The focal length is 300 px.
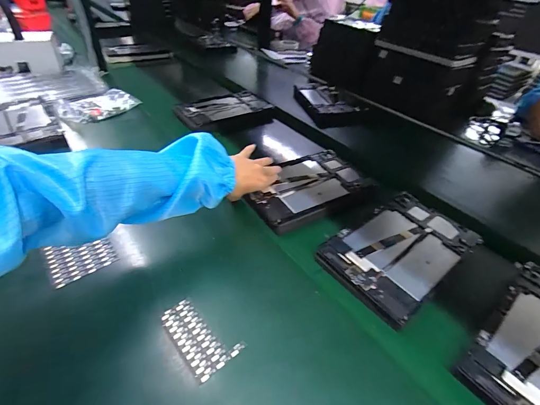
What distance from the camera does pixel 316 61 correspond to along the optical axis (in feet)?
3.74

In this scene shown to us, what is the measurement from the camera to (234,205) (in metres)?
0.51

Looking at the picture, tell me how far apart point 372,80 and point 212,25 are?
110.1cm

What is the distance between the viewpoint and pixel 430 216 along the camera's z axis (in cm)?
51.2

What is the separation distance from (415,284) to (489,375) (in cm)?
11.8

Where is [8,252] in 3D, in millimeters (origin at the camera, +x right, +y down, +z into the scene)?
(-206, 39, 234)

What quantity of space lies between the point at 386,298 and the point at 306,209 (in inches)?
7.35

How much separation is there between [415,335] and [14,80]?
3.968ft

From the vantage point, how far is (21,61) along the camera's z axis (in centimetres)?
94.0

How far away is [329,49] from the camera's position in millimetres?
1085

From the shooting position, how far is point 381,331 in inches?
14.73

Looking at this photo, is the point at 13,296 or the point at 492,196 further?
the point at 492,196

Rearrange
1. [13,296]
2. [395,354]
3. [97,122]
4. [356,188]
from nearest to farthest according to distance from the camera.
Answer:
[395,354]
[13,296]
[356,188]
[97,122]

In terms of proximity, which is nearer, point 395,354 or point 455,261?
point 395,354

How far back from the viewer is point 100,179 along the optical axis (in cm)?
31.2

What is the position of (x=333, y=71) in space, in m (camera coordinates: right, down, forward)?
(0.246, -0.506, 1.142)

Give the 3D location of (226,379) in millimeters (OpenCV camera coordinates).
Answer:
(-48, 193, 322)

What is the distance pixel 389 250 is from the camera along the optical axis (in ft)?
1.47

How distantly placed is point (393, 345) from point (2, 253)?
405mm

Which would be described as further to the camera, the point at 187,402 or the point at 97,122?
the point at 97,122

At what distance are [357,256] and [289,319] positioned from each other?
5.34 inches

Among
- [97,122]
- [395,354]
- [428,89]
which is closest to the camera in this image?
[395,354]

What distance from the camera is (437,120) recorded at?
104.3cm
